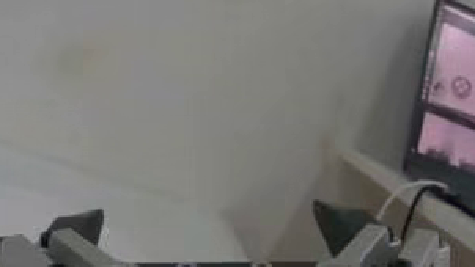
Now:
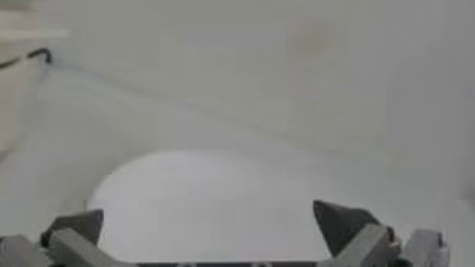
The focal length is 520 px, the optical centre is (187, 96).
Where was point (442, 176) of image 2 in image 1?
[201, 200]
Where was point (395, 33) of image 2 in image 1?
[157, 57]
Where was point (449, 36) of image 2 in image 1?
[207, 63]
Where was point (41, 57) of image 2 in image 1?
out of view
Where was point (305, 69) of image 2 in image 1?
[68, 88]
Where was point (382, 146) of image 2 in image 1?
[144, 169]
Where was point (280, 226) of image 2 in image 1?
out of view
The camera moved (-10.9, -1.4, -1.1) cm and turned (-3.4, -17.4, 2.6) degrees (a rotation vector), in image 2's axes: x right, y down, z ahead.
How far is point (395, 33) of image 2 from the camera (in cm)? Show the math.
In image 1: (157, 57)
Lens distortion: small
With the camera's turn undone = (157, 57) rotated by (3.4, 17.4, -2.6) degrees = (315, 22)
Parallax in x = 315 − 395 = -80 px
Pixels from centre = 315 − 187 = 128 px
Depth = (focal length × move right − pixels from centre × move ahead) ÷ parallax = (520 × (-10.9) − 128 × (-1.1)) ÷ (-80) = (-5668 − (-140.8)) ÷ (-80) = -5527.2 ÷ (-80) = 69.1 cm
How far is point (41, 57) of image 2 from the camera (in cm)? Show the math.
In image 1: out of view, so can't triangulate
Depth by eye ≈ 74.9 cm
